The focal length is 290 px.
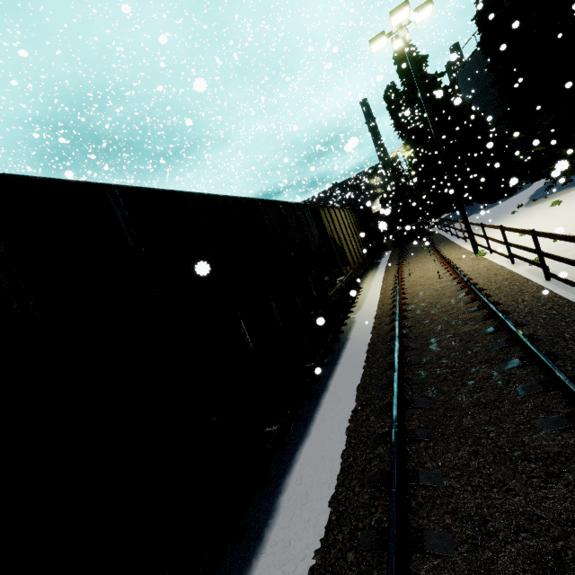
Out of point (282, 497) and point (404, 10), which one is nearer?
point (282, 497)

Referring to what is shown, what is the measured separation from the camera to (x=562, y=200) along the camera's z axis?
1315 cm

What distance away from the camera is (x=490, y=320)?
6207mm

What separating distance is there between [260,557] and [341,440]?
1.89 m

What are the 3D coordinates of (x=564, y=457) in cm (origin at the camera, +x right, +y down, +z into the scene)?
(278, 171, 288)

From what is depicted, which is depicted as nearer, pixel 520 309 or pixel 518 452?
pixel 518 452

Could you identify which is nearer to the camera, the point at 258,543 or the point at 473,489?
the point at 473,489

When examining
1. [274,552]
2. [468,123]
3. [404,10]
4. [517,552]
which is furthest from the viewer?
[468,123]

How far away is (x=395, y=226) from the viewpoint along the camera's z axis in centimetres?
2761

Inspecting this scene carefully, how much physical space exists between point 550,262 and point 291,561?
992 centimetres

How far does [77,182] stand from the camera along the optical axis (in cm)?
273

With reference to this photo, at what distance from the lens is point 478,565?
2.34m

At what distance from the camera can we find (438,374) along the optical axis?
16.7 feet

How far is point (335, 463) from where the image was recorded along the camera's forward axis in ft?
13.6

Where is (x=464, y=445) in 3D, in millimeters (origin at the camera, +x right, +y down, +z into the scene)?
(2141, 1912, 3486)

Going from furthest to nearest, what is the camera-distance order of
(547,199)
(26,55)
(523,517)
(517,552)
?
1. (547,199)
2. (26,55)
3. (523,517)
4. (517,552)

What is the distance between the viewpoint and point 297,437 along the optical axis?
488cm

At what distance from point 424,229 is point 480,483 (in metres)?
26.8

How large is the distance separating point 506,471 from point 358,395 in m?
2.74

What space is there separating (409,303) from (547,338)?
15.4 feet

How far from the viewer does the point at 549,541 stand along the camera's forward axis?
2312 mm

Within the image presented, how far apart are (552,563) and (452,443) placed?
140cm

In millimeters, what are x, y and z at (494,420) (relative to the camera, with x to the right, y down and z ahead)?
(2631, 1695, 3652)
